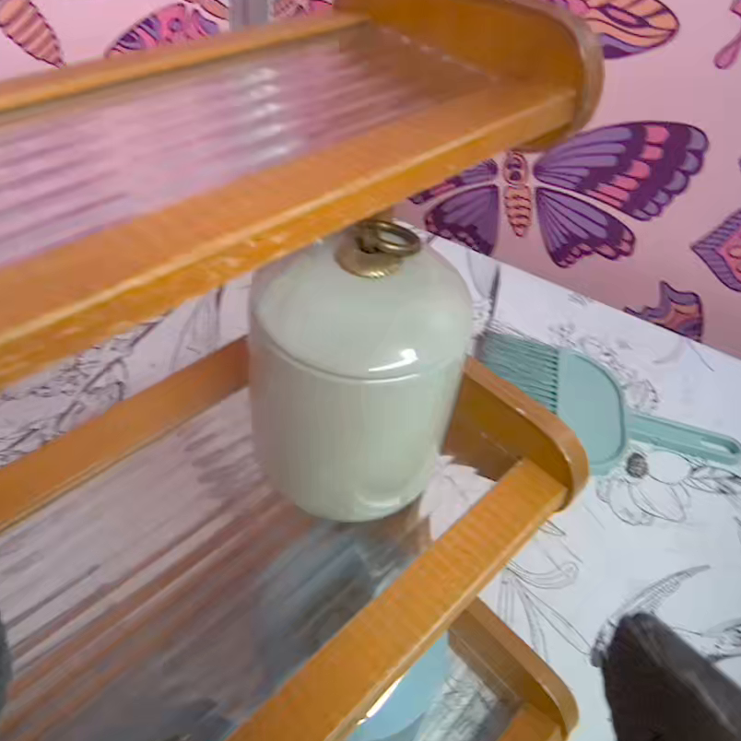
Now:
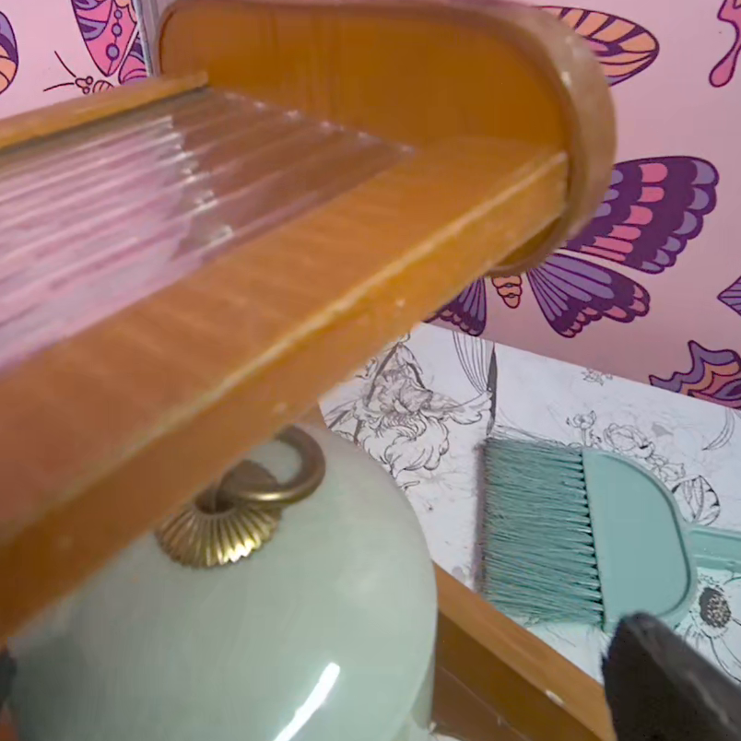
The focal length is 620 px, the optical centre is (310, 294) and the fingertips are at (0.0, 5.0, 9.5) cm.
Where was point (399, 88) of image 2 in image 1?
[494, 51]
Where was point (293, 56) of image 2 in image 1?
[433, 14]
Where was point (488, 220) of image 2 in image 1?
[523, 120]
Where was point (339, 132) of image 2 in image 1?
[453, 63]
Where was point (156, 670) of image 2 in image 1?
[336, 312]
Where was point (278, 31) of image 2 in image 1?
out of view
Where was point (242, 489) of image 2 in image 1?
[379, 248]
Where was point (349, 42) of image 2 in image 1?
[472, 13]
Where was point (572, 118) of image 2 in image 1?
[583, 73]
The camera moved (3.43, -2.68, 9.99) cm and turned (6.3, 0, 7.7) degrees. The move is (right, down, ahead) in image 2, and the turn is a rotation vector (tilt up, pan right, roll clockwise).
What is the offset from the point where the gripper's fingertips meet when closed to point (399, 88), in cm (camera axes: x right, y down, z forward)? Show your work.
Same point in image 1: (494, 51)
Lens distortion: small
With the camera's turn undone = (494, 51) rotated by (-6.3, 0, -7.7) degrees = (459, 105)
Shift in x = 459 - 399 = 60 px
Pixels from centre = 459 - 310 = 149 px
Depth = (focal length * move right - pixels from centre * move ahead) / shift = (620 * 3.43 - 149 * 9.99) / 60 = (2126.6 - 1488.51) / 60 = 638.09 / 60 = 10.6 cm
Right of the camera ~ 1.5 cm
Down from the camera ~ -3.3 cm
From the fingertips = (right, down, depth) - fingertips = (1.5, -3.3, 10.6) - (0.0, 5.0, 9.5) = (1.5, -8.3, 1.1) cm
Between the fingers? no
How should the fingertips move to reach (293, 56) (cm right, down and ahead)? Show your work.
Same point in image 1: (433, 14)
Lens distortion: small
With the camera's turn undone = (433, 14) rotated by (-6.3, 0, -7.7) degrees = (395, 79)
Shift in x = 395 - 293 = 102 px
Pixels from centre = 395 - 310 = 85 px
Depth = (focal length * move right - pixels from centre * move ahead) / shift = (620 * 3.43 - 85 * 9.99) / 102 = (2126.6 - 849.15) / 102 = 1277.45 / 102 = 12.5 cm
Right of the camera ~ -0.3 cm
Down from the camera ~ -4.5 cm
From the fingertips = (right, down, depth) - fingertips = (-0.3, -4.5, 12.5) - (0.0, 5.0, 9.5) = (-0.3, -9.5, 3.0) cm
Between the fingers? no
